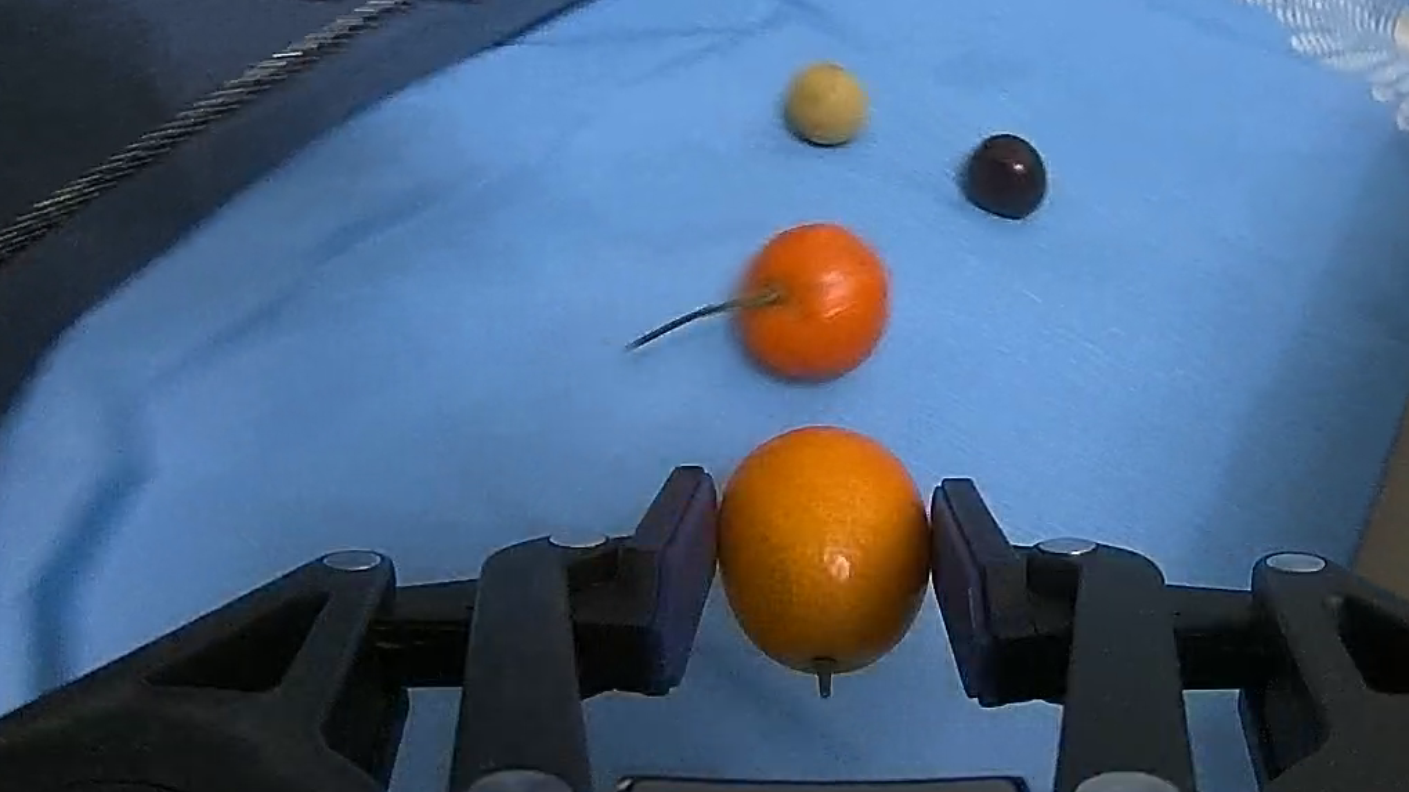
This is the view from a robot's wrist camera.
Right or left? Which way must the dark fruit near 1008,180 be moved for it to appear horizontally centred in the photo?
left
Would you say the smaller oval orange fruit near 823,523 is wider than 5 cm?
no
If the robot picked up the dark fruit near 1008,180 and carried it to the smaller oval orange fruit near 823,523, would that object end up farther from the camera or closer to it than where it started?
closer
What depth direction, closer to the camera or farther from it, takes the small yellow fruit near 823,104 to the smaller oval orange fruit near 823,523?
closer
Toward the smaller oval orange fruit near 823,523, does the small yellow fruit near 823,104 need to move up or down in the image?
down
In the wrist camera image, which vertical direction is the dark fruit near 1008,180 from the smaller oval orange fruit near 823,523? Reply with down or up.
up
